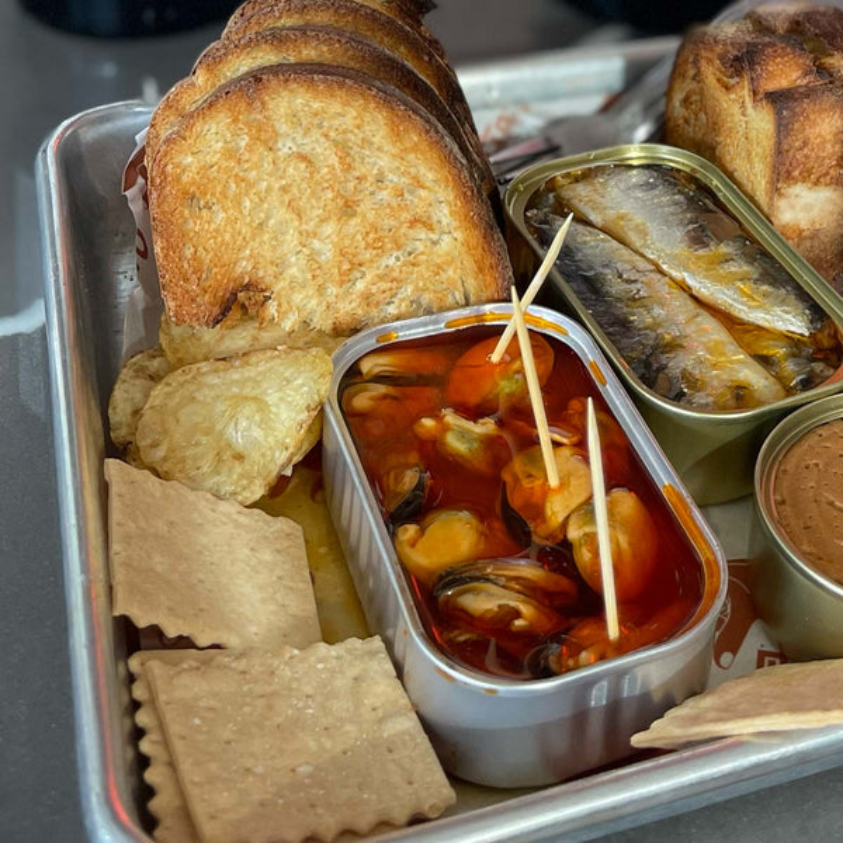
[request] Say how far the point at (373, 474) is from the open tin of mussels @ (471, 596).
A. 0.022 metres
B. 0.189 metres
C. 0.045 metres
D. 0.092 metres
[reply] C
[request] Which of the sardine fillet @ (691, 245) and the open tin of mussels @ (471, 596) is the camera farther from?
A. the open tin of mussels
B. the sardine fillet
[reply] B
[request] What is the depth value of the point at (836, 492)?
A. 0.417 metres
B. 0.244 metres
[reply] A
[request] The wooden toothpick @ (602, 523) is how far from the camera?
A. 0.104 metres
B. 0.373 metres
C. 0.197 metres
[reply] B
